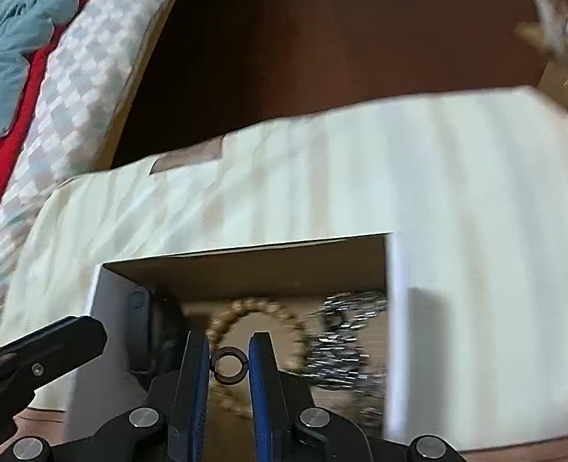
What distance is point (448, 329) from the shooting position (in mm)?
190

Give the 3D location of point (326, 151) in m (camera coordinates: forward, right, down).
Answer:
(0.273, 0.032, -0.058)

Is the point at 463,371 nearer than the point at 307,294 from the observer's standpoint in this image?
Yes

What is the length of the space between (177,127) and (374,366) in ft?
3.478

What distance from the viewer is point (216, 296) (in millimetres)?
243

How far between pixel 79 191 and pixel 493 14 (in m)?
1.126

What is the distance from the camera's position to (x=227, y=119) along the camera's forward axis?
103.7cm

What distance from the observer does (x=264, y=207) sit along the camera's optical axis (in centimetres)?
27.3

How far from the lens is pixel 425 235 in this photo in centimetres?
21.8

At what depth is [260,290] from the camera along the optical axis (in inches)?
9.00

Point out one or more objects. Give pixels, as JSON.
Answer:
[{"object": "dark ring", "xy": [229, 365]}]

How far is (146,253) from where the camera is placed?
0.293 meters

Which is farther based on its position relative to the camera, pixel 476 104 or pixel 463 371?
pixel 476 104

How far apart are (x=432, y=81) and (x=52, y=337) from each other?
0.932 meters

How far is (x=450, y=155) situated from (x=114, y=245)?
0.282 metres

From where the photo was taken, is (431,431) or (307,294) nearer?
(431,431)

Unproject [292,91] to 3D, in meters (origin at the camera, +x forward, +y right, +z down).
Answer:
(0.989, 0.030, -0.379)

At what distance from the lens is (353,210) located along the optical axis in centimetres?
24.5
